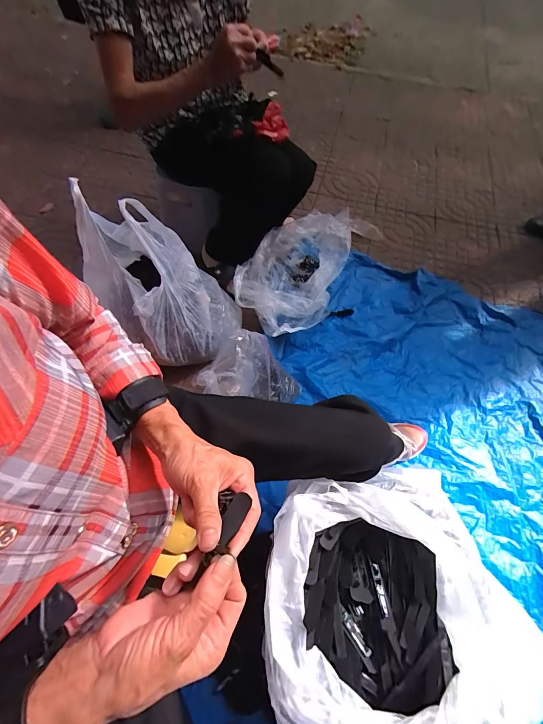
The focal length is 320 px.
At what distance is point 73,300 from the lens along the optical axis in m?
0.277

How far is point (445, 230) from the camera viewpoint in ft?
4.365

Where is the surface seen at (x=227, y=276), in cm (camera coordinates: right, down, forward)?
(-14.7, -28.6, 106.0)

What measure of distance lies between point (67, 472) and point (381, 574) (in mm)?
413

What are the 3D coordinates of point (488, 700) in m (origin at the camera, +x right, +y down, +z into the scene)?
(0.230, 0.360, 0.336)

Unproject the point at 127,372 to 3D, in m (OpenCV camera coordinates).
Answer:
(-0.150, 0.011, 0.330)

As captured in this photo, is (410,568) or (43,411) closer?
(43,411)

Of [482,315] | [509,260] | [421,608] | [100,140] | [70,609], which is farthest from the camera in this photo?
[100,140]

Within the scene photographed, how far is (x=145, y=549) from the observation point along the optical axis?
0.341 meters

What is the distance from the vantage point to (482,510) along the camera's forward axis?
77.5 cm

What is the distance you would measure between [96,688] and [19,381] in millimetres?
199

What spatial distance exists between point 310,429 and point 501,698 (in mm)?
358

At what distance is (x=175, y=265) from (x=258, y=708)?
35.08 inches

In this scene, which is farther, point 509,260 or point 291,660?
point 509,260

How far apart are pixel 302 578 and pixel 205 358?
22.82 inches

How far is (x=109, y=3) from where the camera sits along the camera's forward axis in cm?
58.6

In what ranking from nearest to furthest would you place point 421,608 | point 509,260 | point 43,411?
point 43,411, point 421,608, point 509,260

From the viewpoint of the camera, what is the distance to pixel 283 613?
365 mm

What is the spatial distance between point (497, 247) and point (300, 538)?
147.7 centimetres

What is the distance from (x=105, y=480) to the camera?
25.9 centimetres

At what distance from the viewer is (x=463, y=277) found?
1160mm

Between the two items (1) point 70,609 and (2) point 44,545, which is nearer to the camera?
(2) point 44,545

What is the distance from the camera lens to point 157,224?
723mm
